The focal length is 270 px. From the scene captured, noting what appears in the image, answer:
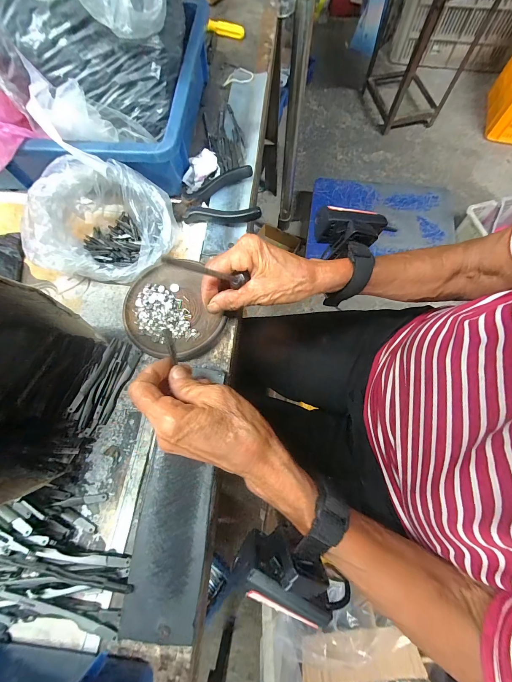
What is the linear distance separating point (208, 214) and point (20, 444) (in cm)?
29.7

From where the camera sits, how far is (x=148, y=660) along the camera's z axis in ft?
0.695

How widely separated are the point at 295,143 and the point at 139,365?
76.0 cm

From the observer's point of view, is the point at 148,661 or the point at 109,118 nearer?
the point at 148,661

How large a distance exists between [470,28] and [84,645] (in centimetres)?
223.4

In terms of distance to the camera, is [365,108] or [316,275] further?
[365,108]

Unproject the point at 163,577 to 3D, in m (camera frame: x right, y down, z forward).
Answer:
(-0.075, 0.191, 0.220)

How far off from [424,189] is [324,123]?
67.5 cm

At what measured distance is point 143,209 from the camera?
31.6cm

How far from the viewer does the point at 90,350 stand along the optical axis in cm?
28.3

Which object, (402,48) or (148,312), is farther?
(402,48)

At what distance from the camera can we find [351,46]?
150.4 centimetres

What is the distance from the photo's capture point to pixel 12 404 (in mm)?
248

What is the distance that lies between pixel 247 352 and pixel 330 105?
1.577 meters

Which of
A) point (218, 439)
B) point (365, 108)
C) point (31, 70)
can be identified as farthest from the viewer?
point (365, 108)

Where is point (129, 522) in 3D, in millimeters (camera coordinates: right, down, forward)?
(-113, 163, 245)

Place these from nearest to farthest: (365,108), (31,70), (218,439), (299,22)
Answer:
(218,439) → (31,70) → (299,22) → (365,108)

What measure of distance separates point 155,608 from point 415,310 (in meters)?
0.415

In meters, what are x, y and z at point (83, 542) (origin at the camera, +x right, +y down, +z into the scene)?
(-0.152, 0.177, 0.240)

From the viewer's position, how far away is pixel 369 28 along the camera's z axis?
1406 mm

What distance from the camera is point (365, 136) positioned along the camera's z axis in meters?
1.293

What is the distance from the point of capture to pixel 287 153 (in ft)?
2.513

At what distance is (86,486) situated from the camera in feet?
0.838
